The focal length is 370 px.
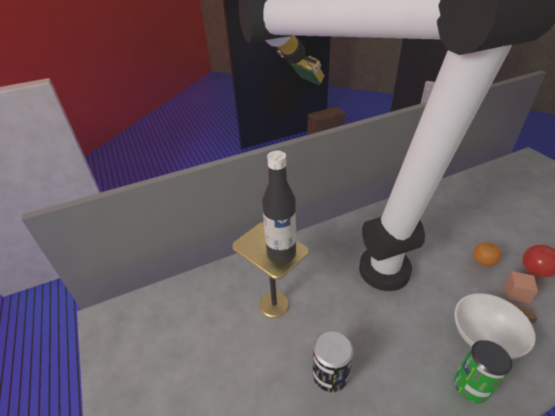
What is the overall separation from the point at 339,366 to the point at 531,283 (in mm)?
527

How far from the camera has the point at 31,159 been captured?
1682 mm

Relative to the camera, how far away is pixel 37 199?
1801mm

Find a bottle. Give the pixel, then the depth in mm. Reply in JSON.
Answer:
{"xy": [279, 212], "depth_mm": 635}

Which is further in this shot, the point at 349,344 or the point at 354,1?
the point at 349,344

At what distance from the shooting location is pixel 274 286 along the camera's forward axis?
832 mm

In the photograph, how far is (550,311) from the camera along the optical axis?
84.6cm

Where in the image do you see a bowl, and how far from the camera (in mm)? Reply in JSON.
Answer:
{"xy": [494, 323], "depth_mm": 822}

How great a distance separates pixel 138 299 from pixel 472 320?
79.5 centimetres

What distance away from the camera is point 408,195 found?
712 millimetres

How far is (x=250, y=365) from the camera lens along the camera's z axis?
778 millimetres

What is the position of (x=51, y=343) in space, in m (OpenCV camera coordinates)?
(-1.111, 0.667, 1.806)

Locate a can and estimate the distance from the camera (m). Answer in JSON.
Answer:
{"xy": [482, 371], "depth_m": 0.636}

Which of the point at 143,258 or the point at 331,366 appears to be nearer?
the point at 331,366

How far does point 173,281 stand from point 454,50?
0.798 meters

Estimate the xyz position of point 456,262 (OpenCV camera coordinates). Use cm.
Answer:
(47.3, 14.4, 96.8)

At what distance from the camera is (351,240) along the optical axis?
3.422 feet

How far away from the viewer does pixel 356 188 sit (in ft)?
3.860

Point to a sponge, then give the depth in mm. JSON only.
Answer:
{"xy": [308, 72], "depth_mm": 1069}

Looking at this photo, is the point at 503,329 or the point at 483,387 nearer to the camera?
the point at 483,387

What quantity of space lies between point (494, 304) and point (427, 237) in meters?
0.260
